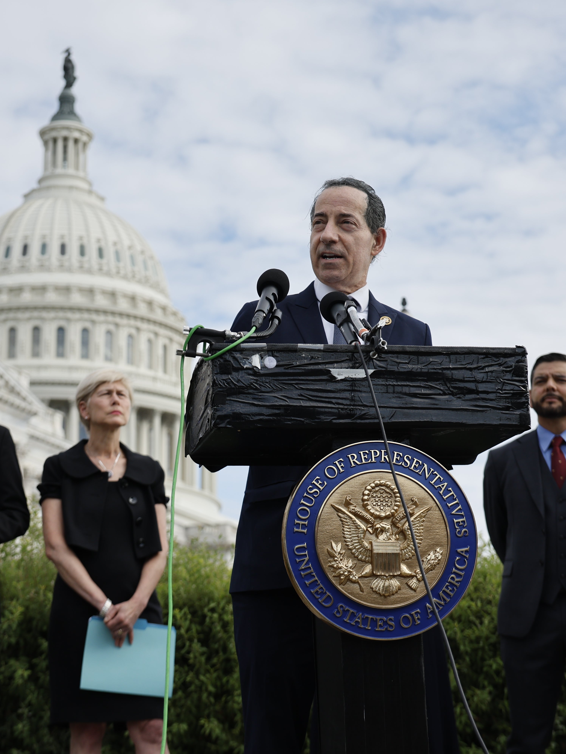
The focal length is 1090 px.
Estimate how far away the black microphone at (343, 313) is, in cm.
311.1
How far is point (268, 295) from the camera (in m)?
3.316
